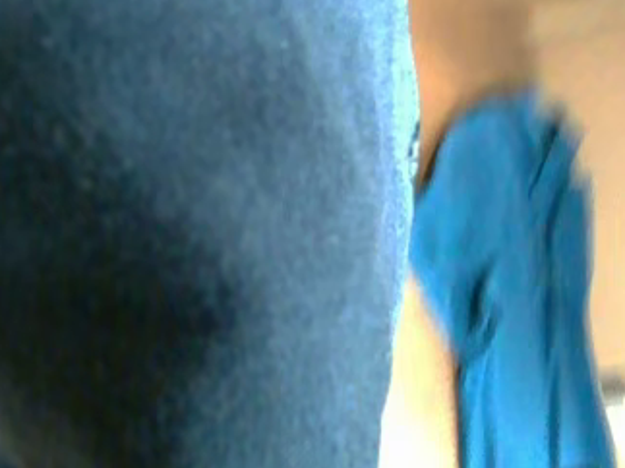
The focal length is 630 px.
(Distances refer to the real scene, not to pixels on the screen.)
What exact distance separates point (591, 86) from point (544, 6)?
5.18 inches

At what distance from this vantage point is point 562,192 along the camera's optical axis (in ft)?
2.725

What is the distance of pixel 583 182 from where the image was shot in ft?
2.830

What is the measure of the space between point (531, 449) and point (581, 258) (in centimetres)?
26.8

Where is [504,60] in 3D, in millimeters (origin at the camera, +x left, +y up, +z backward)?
(-247, 225, -815)

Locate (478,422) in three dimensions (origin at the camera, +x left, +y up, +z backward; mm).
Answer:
(-159, -181, -622)

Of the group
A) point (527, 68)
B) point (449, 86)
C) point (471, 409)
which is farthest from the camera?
point (527, 68)

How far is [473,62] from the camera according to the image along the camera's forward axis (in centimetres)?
73.5

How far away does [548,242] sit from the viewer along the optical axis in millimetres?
800

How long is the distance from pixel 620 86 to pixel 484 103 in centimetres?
29.1

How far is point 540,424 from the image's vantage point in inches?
28.13

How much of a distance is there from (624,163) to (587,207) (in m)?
0.078

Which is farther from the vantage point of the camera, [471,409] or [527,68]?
[527,68]

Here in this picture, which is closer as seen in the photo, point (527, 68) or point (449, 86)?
point (449, 86)

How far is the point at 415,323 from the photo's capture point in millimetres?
572

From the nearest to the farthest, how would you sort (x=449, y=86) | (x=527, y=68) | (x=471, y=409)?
(x=471, y=409) < (x=449, y=86) < (x=527, y=68)

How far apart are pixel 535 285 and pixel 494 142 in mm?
177

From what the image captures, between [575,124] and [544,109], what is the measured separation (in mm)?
89

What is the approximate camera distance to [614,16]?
0.865 m

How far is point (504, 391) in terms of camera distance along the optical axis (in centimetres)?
65.8

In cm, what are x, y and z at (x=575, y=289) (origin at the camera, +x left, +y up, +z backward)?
(-32.8, -6.8, -80.5)

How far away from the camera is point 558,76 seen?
2.945ft
